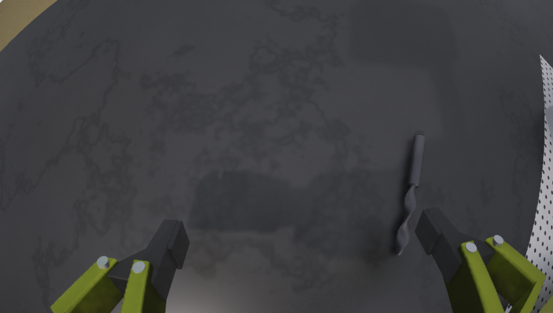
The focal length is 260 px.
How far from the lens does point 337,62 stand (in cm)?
15.4

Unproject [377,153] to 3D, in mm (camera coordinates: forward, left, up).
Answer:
(136, -56, 2)

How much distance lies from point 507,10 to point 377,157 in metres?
0.30

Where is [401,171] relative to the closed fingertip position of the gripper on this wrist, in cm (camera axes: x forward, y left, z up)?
(3.9, -5.8, 1.9)

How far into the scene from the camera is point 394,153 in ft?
0.45

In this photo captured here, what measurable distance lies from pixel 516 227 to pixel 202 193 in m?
0.21

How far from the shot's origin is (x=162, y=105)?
14.4 cm

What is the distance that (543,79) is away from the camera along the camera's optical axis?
0.541ft

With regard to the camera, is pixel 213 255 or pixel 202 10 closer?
pixel 213 255

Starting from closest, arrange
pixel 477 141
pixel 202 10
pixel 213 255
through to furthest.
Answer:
1. pixel 213 255
2. pixel 477 141
3. pixel 202 10

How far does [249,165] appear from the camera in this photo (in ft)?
0.44

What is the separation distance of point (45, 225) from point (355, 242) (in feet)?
0.63

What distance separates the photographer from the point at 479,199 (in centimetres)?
12.9

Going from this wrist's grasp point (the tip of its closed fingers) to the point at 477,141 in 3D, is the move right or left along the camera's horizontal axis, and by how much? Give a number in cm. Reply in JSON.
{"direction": "right", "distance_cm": 12.5}

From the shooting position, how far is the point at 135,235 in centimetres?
12.1

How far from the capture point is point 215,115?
14.2 centimetres

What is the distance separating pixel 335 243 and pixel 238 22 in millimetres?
154

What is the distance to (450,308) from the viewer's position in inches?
4.30

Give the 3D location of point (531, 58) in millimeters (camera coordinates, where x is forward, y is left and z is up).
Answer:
(173, -283, 109)

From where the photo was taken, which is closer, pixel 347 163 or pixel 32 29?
pixel 347 163

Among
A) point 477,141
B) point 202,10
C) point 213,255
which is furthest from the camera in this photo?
point 202,10

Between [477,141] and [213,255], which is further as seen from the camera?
[477,141]

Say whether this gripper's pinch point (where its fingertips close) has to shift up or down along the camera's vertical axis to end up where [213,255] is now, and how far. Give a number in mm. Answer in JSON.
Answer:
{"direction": "down", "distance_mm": 21}

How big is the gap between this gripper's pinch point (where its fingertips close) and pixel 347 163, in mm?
54

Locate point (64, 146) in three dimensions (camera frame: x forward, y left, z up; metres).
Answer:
(0.135, 0.144, 0.007)

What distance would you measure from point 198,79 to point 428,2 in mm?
213

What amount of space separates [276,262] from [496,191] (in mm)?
152
